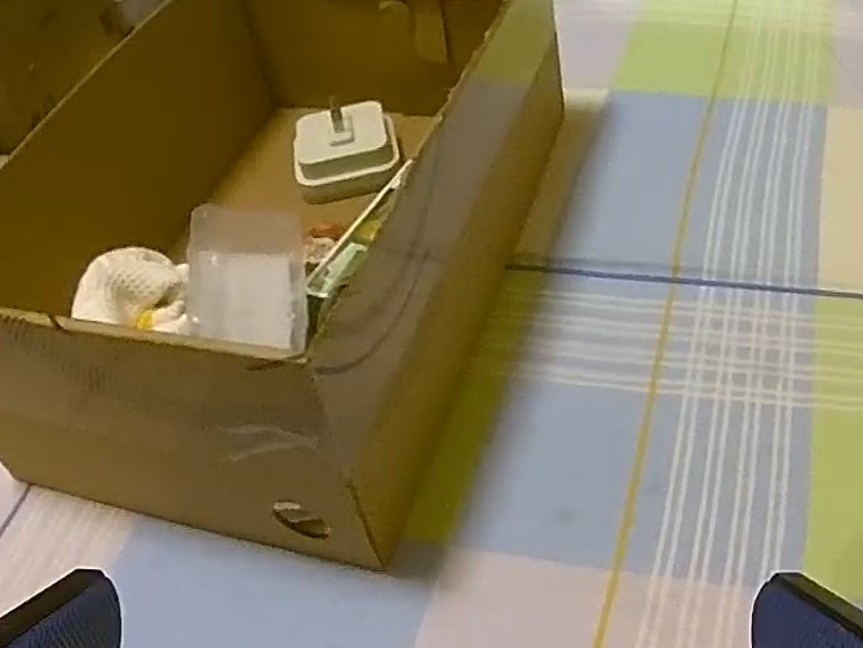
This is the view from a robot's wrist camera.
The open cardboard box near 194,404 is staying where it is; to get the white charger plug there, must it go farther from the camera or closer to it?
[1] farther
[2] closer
2

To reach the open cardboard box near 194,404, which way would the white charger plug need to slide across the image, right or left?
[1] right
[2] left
2

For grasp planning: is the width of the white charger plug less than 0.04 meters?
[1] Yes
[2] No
2

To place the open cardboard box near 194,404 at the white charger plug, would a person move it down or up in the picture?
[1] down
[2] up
2

